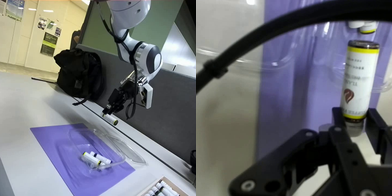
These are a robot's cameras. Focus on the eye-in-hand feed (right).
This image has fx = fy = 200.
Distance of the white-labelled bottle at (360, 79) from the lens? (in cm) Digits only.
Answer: 14.5
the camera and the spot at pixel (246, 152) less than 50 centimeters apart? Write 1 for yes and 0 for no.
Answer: 1
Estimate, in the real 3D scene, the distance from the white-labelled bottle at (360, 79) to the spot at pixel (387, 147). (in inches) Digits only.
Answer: 2.1
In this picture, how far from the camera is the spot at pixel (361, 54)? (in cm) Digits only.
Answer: 13.8
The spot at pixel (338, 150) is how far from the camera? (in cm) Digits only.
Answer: 9.6
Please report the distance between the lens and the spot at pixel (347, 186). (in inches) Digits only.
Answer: 2.8
